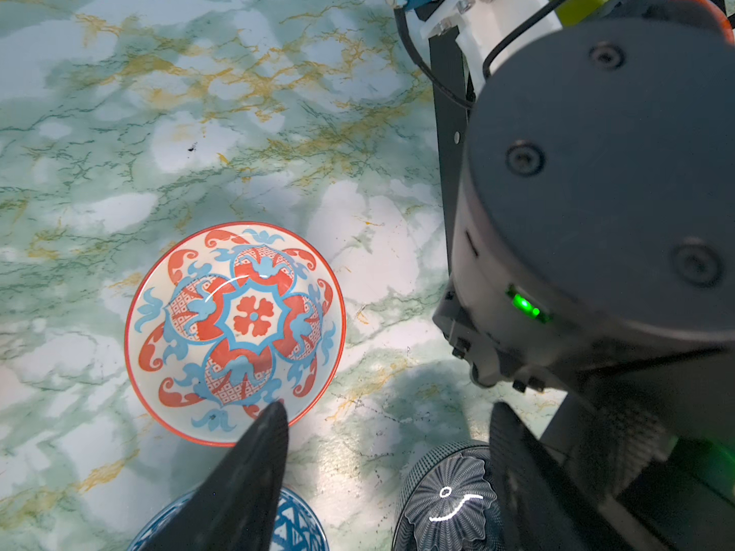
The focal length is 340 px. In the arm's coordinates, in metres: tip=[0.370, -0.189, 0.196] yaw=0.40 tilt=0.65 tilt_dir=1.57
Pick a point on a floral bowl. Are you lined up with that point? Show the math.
Floral bowl: pixel (237, 331)
Going straight down, the gripper lands at: (321, 334)
Offset right in the picture ≈ -0.056 m
Offset up in the picture ≈ 0.000 m
Picture right, in the arm's axes = (cos(yaw), sin(yaw)) = (cos(0.40), sin(0.40)) = (0.921, 0.389)
Picture up, in the arm's axes = (-sin(yaw), cos(yaw)) = (-0.389, 0.921)
Move = offset right × picture right + offset up × picture up = -0.056 × (0.921, 0.389) + 0.000 × (-0.389, 0.921) = (-0.052, -0.022) m
New position = tip + move = (0.370, -0.189) + (-0.052, -0.022) = (0.318, -0.211) m
Distance to move = √((-0.052)² + (-0.022)²) = 0.056 m
Lined up (within 0.02 m)? 0.056 ≥ 0.02, so no
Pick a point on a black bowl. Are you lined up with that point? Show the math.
Black bowl: pixel (448, 501)
Going straight down, the gripper lands at: (321, 334)
Offset right in the picture ≈ 0.105 m
Offset up in the picture ≈ -0.129 m
Picture right, in the arm's axes = (cos(yaw), sin(yaw)) = (cos(0.40), sin(0.40)) = (0.921, 0.389)
Picture up, in the arm's axes = (-sin(yaw), cos(yaw)) = (-0.389, 0.921)
Move = offset right × picture right + offset up × picture up = 0.105 × (0.921, 0.389) + (-0.129) × (-0.389, 0.921) = (0.147, -0.078) m
New position = tip + move = (0.370, -0.189) + (0.147, -0.078) = (0.517, -0.267) m
Distance to move = √(0.147² + (-0.078)²) = 0.166 m
Lined up (within 0.02 m)? 0.166 ≥ 0.02, so no
